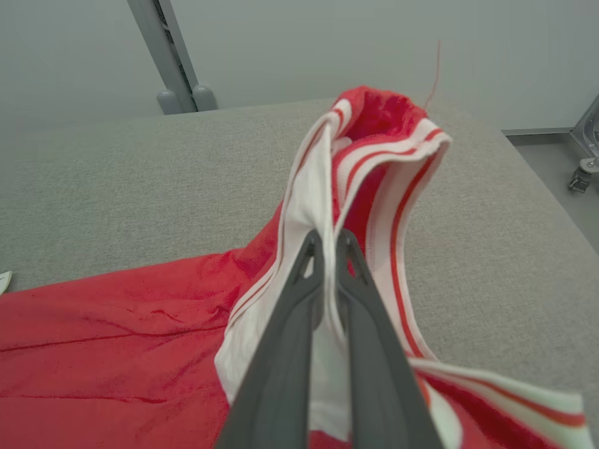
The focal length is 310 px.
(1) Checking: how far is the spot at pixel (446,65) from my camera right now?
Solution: Approximately 606 millimeters.
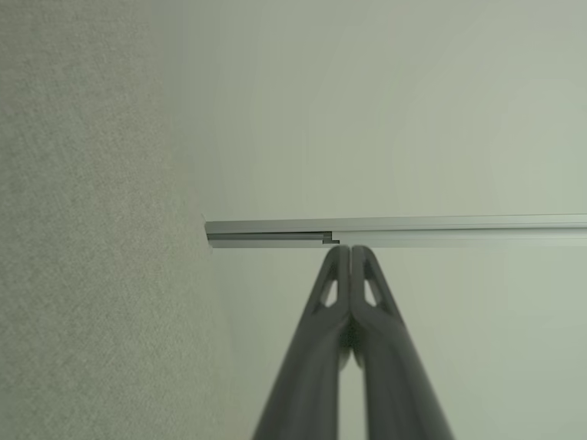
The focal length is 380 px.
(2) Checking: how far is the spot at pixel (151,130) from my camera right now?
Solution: Approximately 317 millimeters.
